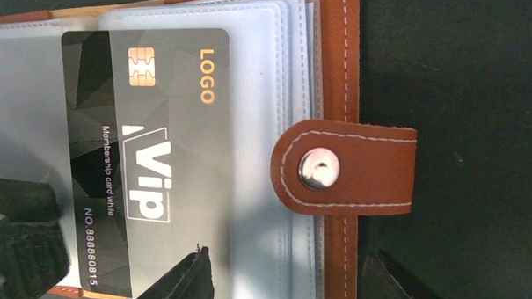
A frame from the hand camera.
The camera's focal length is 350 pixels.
What is the separation between the fingertips and the black VIP card at [149, 92]? No need to be exact.
=> 7 cm, roughly.
